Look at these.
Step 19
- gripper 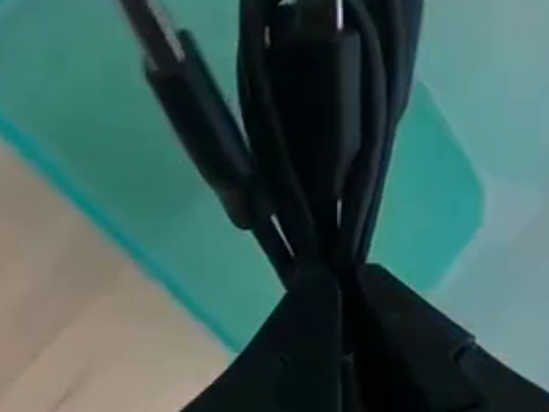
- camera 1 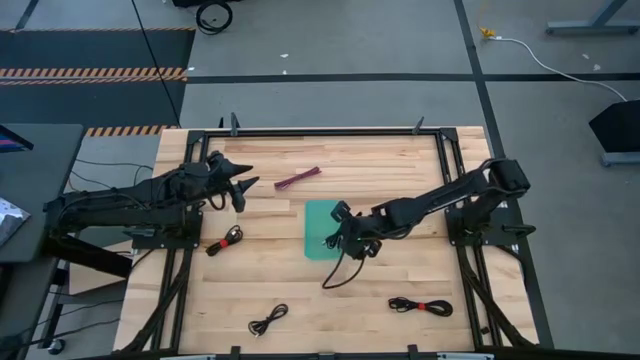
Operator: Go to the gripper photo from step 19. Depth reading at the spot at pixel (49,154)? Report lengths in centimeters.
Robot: 15.7 cm
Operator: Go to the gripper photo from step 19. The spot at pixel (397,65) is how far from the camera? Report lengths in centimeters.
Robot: 10.6 cm
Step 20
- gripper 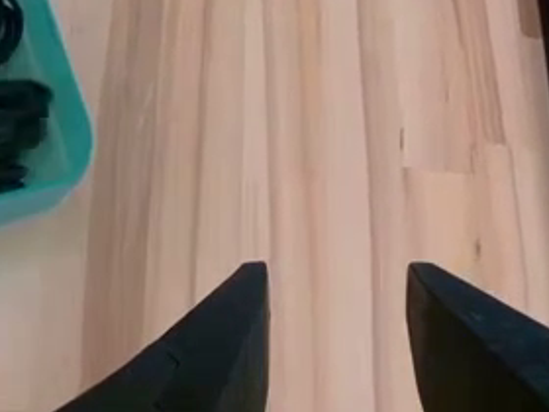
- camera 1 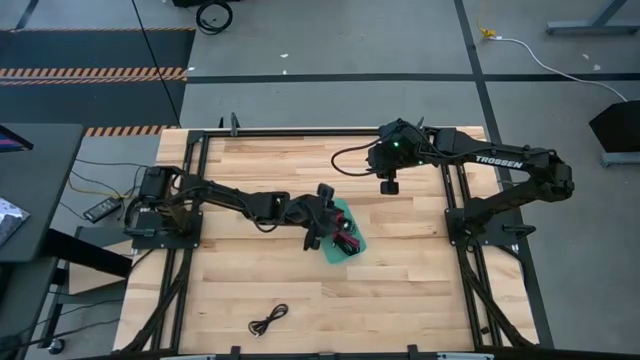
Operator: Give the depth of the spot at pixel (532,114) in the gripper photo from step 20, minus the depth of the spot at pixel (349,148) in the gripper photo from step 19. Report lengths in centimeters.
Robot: 28.7 cm
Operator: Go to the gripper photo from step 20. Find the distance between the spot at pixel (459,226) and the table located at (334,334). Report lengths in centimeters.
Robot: 9.8 cm
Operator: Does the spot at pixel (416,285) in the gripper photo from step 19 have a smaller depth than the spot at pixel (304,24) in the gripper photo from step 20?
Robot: yes
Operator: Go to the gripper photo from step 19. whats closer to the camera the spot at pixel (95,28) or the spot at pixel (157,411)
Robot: the spot at pixel (95,28)
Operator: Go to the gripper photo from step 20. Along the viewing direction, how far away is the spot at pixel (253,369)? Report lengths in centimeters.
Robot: 8.3 cm
